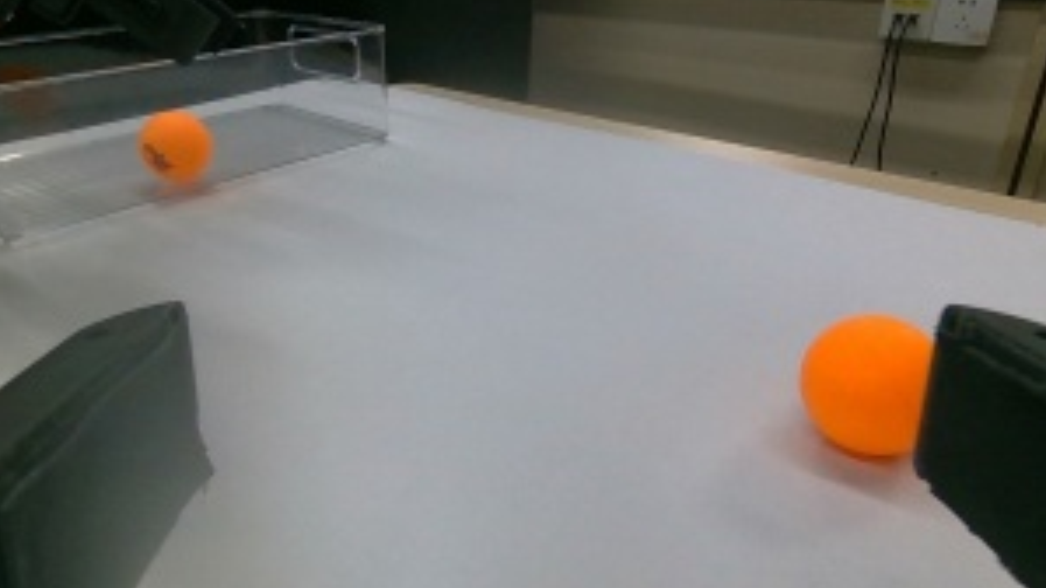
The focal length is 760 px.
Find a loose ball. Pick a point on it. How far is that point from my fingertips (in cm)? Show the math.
Where the fingertips would meet: pixel (545, 323), depth ~ 11.2 cm
Loose ball: pixel (865, 383), depth ~ 20.5 cm
Forward = object depth - fingertip depth = 20.5 - 11.2 = 9.3 cm
Right of the fingertips ~ 9.4 cm
Down from the fingertips ~ 2.2 cm
Straight-line distance = sqrt(forward**2 + right**2 + down**2) = sqrt(9.3**2 + 9.4**2 + 2.2**2) = 13.4 cm
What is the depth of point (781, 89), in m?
1.586
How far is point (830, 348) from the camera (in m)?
0.214
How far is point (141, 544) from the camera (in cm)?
7.7
